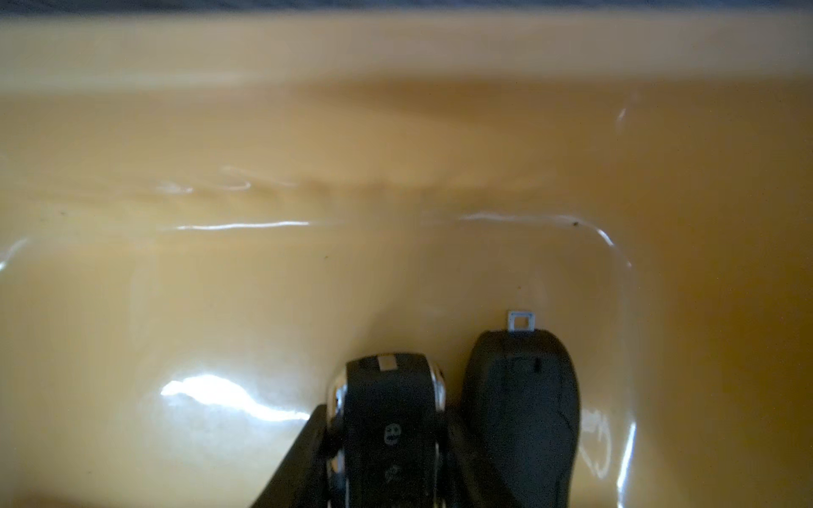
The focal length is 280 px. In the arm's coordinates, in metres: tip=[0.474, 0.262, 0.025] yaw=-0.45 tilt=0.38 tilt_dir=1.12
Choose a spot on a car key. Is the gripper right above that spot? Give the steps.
Car key: pixel (388, 418)
Going straight down, the gripper lands at: (397, 417)
Gap right in the image ≈ -0.003 m
Gap up in the image ≈ 0.012 m
Image right, in the arm's axes = (cos(yaw), sin(yaw)) = (cos(-0.45), sin(-0.45)) = (0.900, -0.435)
Image up, in the arm's axes = (-sin(yaw), cos(yaw)) = (0.435, 0.900)
Move = gap right × image right + gap up × image up = -0.003 × (0.900, -0.435) + 0.012 × (0.435, 0.900) = (0.003, 0.012) m
New position = tip + move = (0.474, 0.262) + (0.003, 0.012) = (0.477, 0.274) m
Length of the move = √(0.003² + 0.012²) = 0.012 m
Lined up (within 0.02 m)? 0.012 < 0.02, so yes
